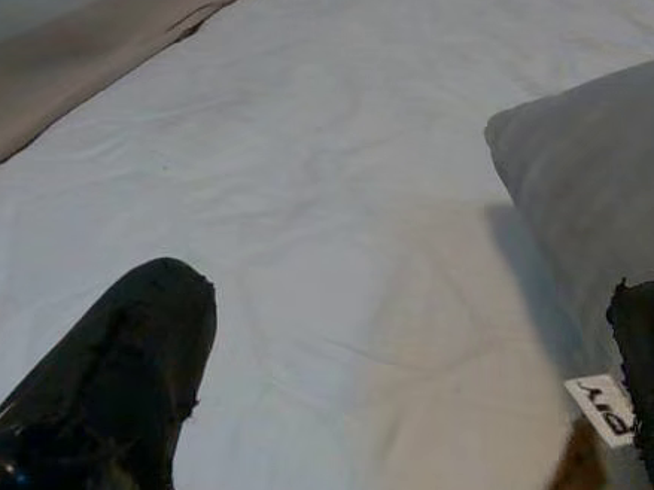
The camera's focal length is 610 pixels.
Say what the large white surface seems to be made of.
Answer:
Fabric, like a sheet.
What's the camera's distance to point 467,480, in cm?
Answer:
24.3
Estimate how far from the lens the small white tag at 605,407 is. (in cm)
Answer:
18.1
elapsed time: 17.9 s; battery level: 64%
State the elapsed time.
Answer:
17.9 s
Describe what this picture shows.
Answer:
A wrinkled white cloth lies between dark gripper fingers, with a grey pillow-like object on the right and a beige item in the upper left corner.
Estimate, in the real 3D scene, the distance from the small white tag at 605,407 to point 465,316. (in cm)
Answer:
13.0
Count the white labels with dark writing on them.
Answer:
There is one white label with dark writing.
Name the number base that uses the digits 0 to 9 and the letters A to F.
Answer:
Hexadecimal (base 16).
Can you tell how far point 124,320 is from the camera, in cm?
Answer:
7.9
